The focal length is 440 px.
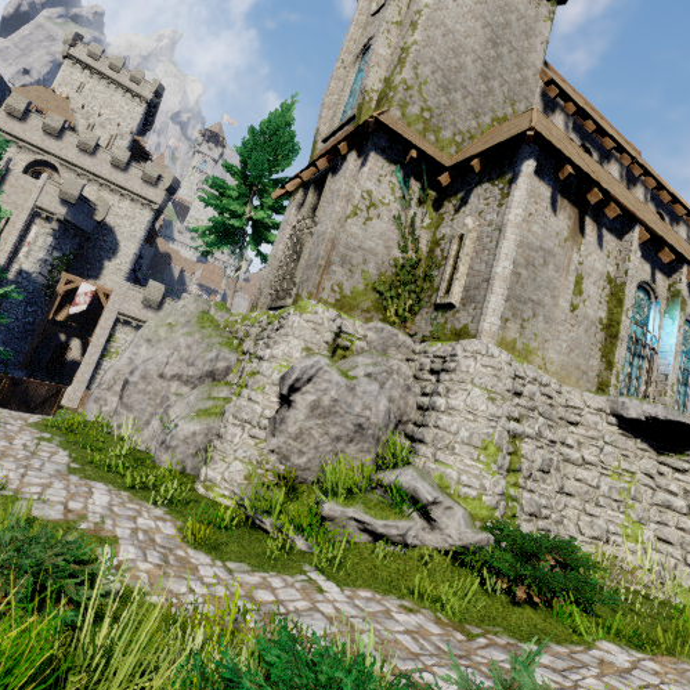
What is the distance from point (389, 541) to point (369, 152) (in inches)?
413

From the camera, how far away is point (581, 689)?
493cm

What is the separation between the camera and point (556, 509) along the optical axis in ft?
35.9

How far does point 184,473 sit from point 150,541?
4.64m

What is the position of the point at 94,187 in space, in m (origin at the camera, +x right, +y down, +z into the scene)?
(-23.90, -15.06, 39.73)

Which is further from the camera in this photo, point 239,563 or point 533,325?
point 533,325

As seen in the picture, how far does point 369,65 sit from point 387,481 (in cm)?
1329

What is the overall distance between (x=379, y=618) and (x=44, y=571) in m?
3.72

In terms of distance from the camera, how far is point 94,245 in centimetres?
3991

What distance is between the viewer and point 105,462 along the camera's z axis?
32.2 ft

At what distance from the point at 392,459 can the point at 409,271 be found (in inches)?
257

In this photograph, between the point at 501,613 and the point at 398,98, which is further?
the point at 398,98

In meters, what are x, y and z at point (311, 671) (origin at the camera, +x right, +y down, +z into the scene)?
(-0.27, 2.54, 3.68)

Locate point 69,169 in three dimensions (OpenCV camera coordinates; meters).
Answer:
(-25.73, -16.41, 38.62)

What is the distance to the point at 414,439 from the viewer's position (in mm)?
10161

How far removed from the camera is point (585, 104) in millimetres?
22563

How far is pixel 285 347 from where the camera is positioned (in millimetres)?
10843

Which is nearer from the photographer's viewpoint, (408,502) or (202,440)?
(408,502)

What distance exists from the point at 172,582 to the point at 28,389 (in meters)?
17.8

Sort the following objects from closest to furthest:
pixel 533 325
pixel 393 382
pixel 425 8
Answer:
1. pixel 393 382
2. pixel 533 325
3. pixel 425 8

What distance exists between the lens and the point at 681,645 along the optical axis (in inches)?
260

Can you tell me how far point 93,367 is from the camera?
113ft

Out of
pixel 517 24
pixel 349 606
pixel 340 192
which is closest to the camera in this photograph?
pixel 349 606
